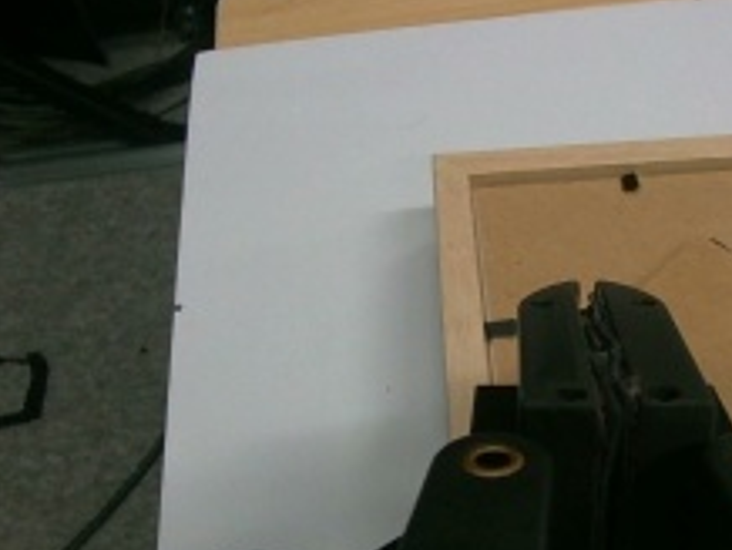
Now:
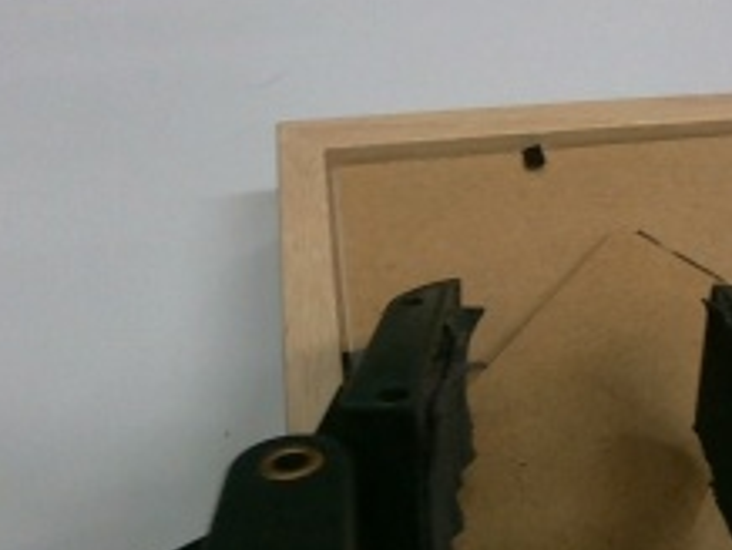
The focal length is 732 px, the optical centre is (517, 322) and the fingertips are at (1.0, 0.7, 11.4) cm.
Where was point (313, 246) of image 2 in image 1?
[462, 246]
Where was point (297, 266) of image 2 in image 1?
[450, 260]
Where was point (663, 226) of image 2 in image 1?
out of view
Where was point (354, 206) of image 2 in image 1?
[491, 217]
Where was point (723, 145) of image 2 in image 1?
out of view
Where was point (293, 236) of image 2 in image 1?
[448, 239]
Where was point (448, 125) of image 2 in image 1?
[563, 157]
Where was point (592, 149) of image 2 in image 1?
[678, 176]
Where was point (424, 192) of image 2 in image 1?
[544, 208]
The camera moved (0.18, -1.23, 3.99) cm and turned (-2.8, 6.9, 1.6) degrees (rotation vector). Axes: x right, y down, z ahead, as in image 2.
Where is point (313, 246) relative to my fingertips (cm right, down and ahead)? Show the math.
Match in image 1: (462, 246)
Lens distortion: small
Corrected for the turn = (462, 246) rotated by (2.8, -6.9, -1.6) degrees = (369, 211)
Shift in x = 369 - 313 = 56 px
Pixels from centre = 369 - 517 = -148 px
Depth = (focal length · move right - pixels from centre · move ahead) / shift = (732 · 0.18 - (-148) · 3.99) / 56 = (131.76 - (-590.52)) / 56 = 722.28 / 56 = 12.9 cm
Right of the camera = (x - centre x) · depth / focal length = (313 - 517) · 12.9 / 732 = -3.6 cm
Down from the camera = (y - centre y) · depth / focal length = (246 - 322) · 12.9 / 732 = -1.3 cm
From the fingertips = (right, down, depth) - fingertips = (-3.6, -1.3, 12.9) - (1.0, 0.7, 11.4) = (-4.6, -2.0, 1.5) cm
Would the fingertips close on that exact spot? no
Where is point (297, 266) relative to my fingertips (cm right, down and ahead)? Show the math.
Match in image 1: (450, 260)
Lens distortion: small
Corrected for the turn = (450, 260) rotated by (2.8, -6.9, -1.6) degrees = (357, 225)
Shift in x = 357 - 297 = 60 px
Pixels from centre = 357 - 517 = -160 px
Depth = (focal length · move right - pixels from centre · move ahead) / shift = (732 · 0.18 - (-160) · 3.99) / 60 = (131.76 - (-638.4)) / 60 = 770.16 / 60 = 12.8 cm
Right of the camera = (x - centre x) · depth / focal length = (297 - 517) · 12.8 / 732 = -3.8 cm
Down from the camera = (y - centre y) · depth / focal length = (266 - 322) · 12.8 / 732 = -1.0 cm
From the fingertips = (right, down, depth) - fingertips = (-3.8, -1.0, 12.8) - (1.0, 0.7, 11.4) = (-4.8, -1.7, 1.4) cm
Would the fingertips close on that exact spot? no
